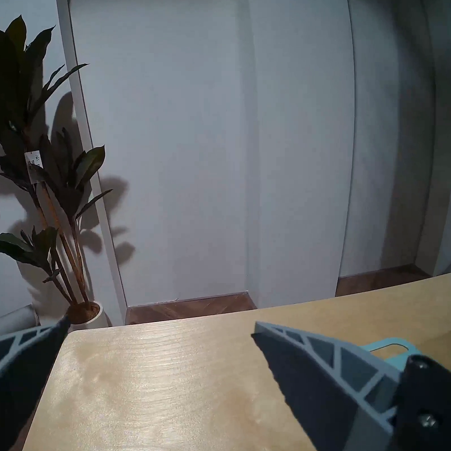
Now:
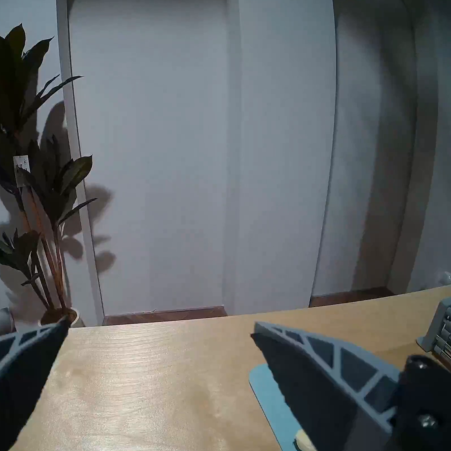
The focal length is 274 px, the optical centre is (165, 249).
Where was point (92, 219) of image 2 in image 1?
[108, 211]
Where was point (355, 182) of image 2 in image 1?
[379, 156]
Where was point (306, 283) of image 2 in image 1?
[333, 264]
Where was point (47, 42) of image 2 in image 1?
[49, 32]
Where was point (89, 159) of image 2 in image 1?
[101, 150]
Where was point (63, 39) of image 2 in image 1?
[65, 27]
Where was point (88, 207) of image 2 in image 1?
[104, 199]
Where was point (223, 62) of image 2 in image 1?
[234, 37]
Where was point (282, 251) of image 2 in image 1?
[307, 231]
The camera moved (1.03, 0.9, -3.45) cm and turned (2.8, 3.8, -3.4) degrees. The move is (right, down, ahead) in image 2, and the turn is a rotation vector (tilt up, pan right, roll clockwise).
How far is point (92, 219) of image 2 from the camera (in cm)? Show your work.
Same point in image 1: (108, 211)
Lens distortion: small
With the camera's turn undone = (108, 211) rotated by (-2.8, -3.8, 3.4) degrees = (91, 220)
Shift in x = 91 − 92 = -1 px, too small to triangulate
Depth ≈ 156.3 cm
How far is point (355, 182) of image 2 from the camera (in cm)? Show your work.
Same point in image 1: (379, 156)
Lens distortion: too large to triangulate
Depth ≈ 157.8 cm
